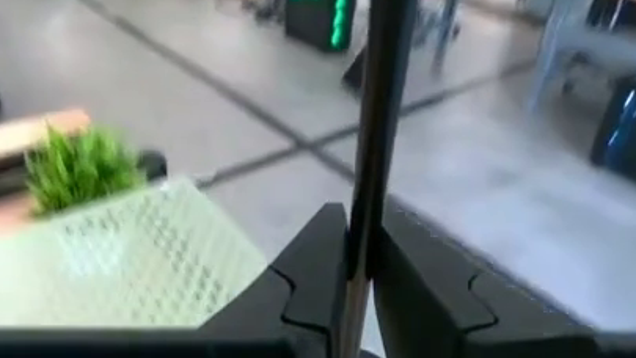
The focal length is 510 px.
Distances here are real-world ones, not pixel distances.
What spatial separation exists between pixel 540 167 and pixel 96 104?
87.68 inches

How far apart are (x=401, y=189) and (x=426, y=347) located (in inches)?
85.00

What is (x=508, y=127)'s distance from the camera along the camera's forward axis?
277.1 centimetres

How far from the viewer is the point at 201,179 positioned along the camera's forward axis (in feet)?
6.95

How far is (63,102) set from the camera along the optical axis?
2.55 meters

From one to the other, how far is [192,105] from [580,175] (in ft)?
6.39

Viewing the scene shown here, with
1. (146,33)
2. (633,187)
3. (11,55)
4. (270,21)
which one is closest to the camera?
(633,187)

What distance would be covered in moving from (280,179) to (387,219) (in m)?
2.08

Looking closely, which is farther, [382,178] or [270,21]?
[270,21]

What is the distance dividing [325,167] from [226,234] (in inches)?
74.49

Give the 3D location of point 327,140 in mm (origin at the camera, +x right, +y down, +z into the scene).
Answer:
(45, -190, 2480)

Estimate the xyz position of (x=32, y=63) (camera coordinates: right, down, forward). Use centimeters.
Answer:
(-165.8, -67.0, 289.3)

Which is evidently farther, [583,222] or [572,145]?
[572,145]

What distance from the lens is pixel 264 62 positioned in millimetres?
3235

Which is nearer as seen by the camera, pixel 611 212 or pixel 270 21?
pixel 611 212

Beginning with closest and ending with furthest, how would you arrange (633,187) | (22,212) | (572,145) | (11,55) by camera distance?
1. (22,212)
2. (633,187)
3. (572,145)
4. (11,55)

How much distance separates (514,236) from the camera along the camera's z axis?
1996 millimetres

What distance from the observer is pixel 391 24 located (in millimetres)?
72

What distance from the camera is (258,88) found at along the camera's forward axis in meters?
2.91

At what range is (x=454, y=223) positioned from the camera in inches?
79.88

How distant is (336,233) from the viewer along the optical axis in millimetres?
89

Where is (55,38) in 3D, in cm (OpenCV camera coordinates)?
(-171.3, -91.8, 324.8)

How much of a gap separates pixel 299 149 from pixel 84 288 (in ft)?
6.72
